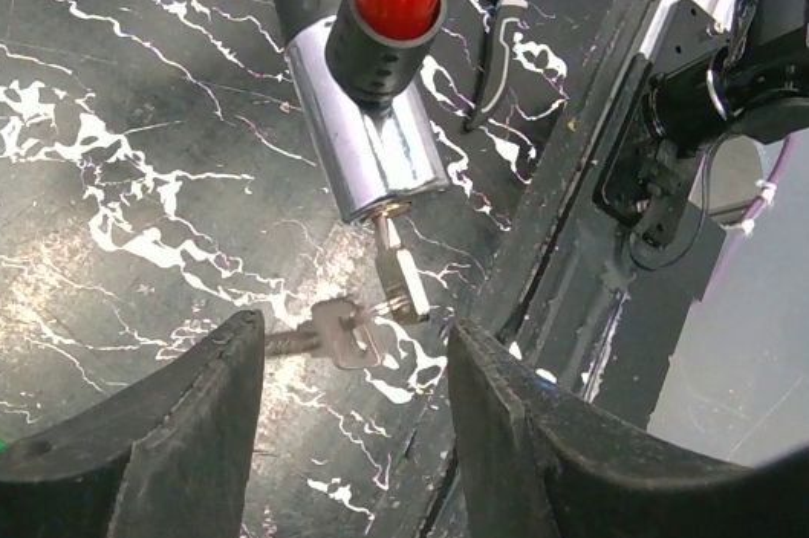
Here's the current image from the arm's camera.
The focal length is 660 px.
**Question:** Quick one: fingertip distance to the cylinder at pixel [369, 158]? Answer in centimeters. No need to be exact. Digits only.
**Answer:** 4

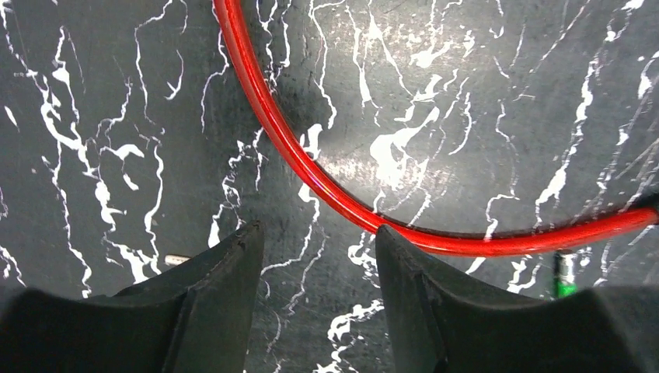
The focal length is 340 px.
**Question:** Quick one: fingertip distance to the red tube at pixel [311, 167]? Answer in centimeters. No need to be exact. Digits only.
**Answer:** 7

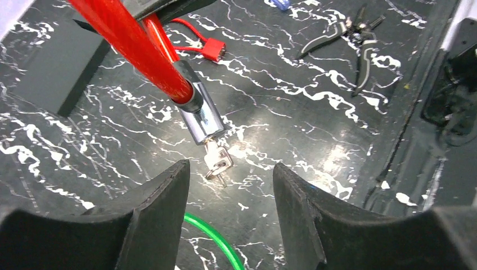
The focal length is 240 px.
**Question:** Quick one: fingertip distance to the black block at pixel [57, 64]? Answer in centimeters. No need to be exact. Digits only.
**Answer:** 44

